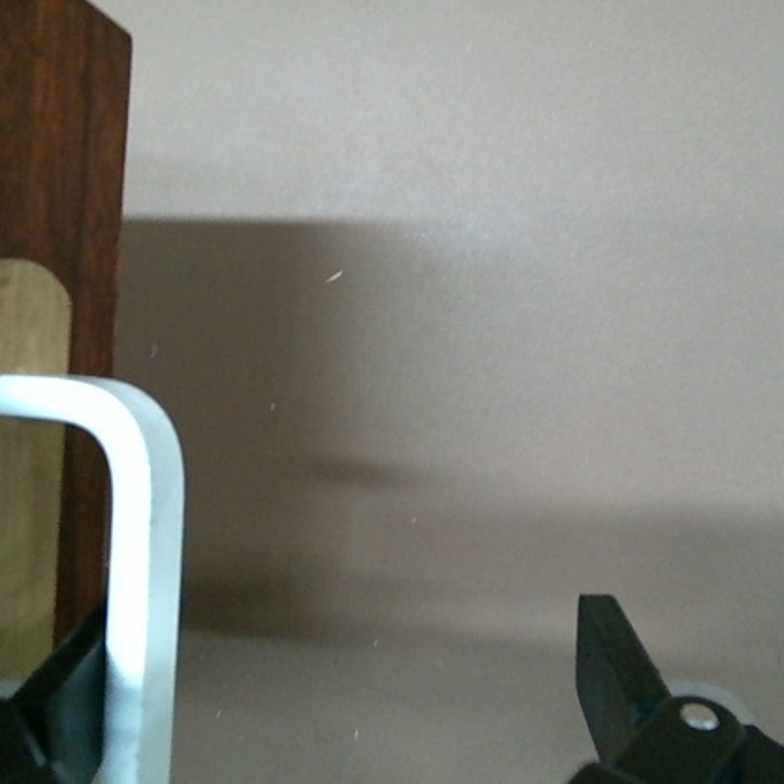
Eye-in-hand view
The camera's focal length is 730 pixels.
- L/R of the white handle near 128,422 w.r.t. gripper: left
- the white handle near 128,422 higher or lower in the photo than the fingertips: higher
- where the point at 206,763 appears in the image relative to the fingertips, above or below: below
